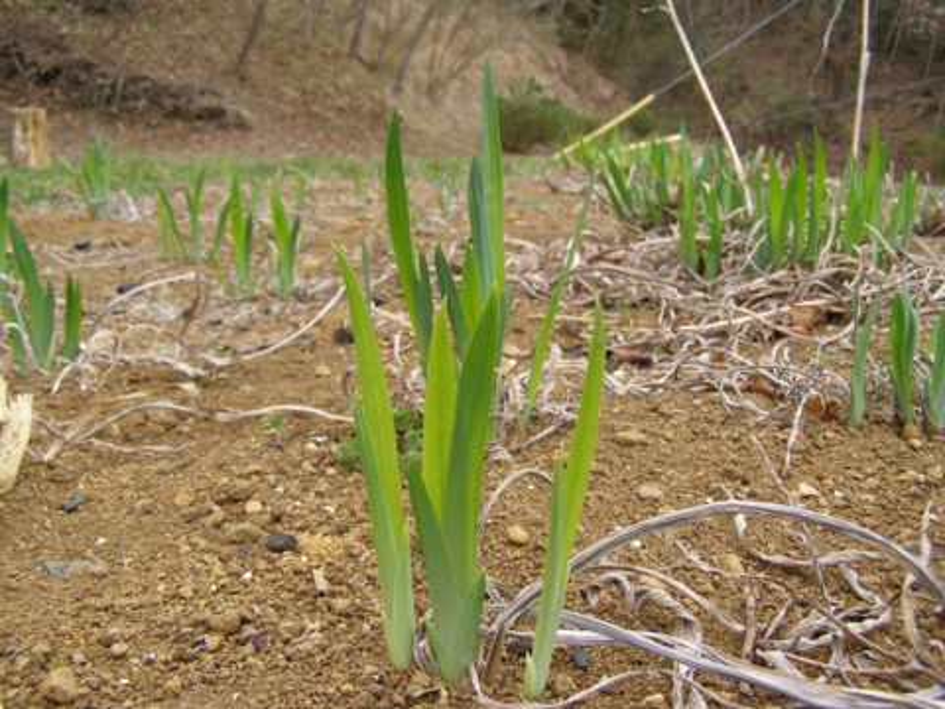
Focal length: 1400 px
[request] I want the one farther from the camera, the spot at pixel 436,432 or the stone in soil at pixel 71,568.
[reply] the stone in soil at pixel 71,568
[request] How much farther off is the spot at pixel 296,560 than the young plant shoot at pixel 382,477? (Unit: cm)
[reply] 14.6 cm
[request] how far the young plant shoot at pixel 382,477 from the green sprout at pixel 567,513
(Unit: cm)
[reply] 9.3 cm
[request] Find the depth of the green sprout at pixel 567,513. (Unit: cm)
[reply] 63.0 cm
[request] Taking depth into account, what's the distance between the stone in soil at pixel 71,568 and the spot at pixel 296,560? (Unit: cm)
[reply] 13.3 cm
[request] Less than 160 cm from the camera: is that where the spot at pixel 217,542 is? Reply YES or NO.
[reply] YES
